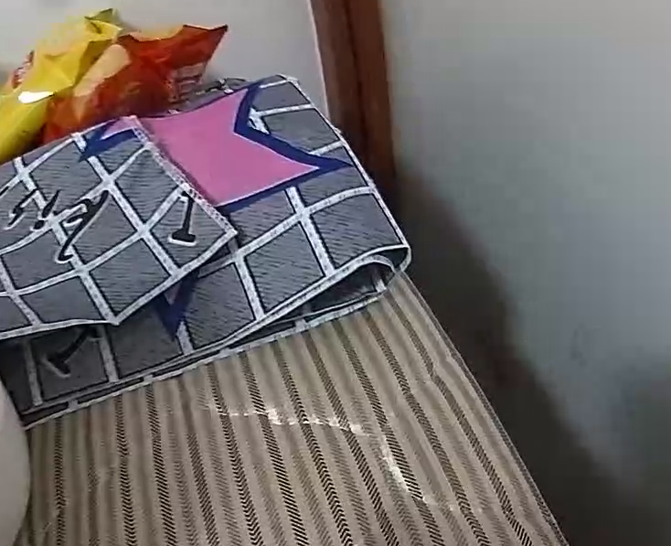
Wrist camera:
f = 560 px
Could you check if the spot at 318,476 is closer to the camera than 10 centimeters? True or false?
False
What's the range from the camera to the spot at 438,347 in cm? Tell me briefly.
Depth: 26.5 centimeters.
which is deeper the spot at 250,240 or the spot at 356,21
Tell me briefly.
My answer is the spot at 356,21.
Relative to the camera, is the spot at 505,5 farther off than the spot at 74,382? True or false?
True
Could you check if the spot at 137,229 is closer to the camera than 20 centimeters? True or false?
False
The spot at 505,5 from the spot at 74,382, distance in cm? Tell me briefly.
Just about 32.8 centimeters.
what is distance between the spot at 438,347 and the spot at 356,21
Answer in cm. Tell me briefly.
Roughly 36.0 centimeters in a straight line.
